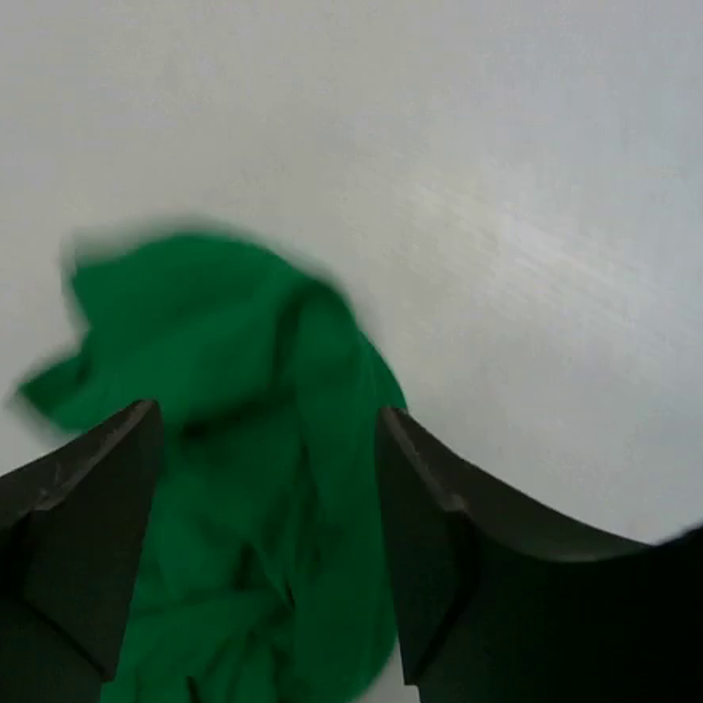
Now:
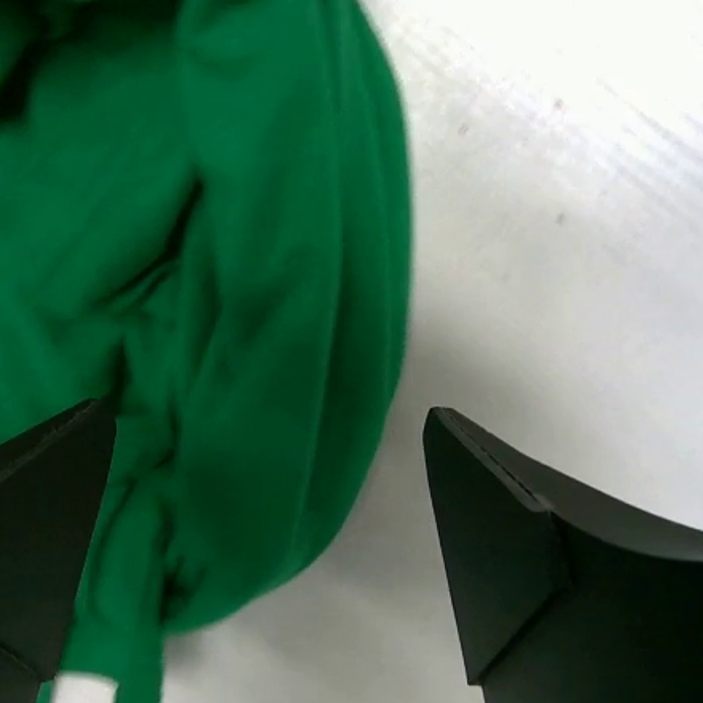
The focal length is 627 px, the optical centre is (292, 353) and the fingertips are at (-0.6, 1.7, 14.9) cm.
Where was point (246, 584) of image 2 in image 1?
[335, 695]
